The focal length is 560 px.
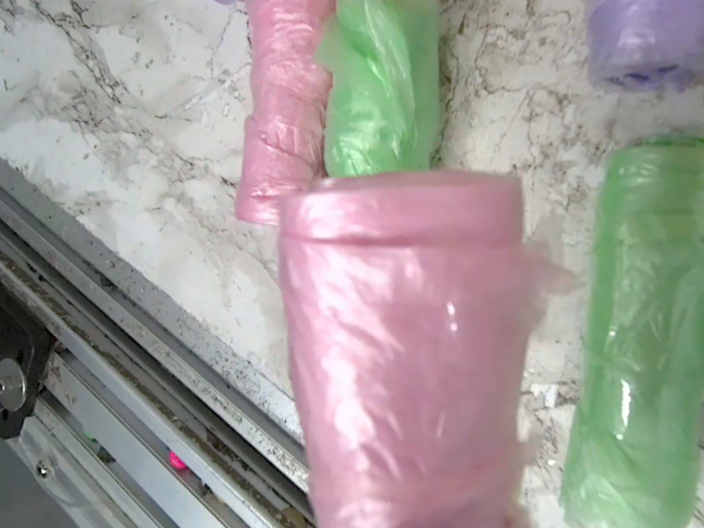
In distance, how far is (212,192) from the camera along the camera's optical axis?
0.925 ft

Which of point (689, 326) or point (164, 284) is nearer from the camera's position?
point (689, 326)

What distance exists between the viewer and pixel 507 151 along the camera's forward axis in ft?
0.663

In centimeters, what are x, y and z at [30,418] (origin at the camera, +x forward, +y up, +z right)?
(35.4, -8.7, -19.0)

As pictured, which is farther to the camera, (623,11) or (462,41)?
(462,41)

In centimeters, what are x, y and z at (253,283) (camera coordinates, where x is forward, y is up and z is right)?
(26.9, -0.9, -4.4)

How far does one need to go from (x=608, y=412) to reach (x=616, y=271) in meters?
0.038

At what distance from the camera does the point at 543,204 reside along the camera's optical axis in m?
0.195

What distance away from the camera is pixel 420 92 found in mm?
189

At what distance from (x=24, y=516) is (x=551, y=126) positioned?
369 mm

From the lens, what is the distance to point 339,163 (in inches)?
7.95

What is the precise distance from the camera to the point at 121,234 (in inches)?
12.54

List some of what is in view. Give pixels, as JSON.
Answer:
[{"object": "pink roll", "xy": [402, 365]}]

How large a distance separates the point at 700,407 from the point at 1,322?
368 mm

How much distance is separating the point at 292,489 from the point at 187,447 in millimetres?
57

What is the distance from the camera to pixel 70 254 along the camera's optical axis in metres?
0.365

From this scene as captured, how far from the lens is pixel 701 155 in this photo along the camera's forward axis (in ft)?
0.478
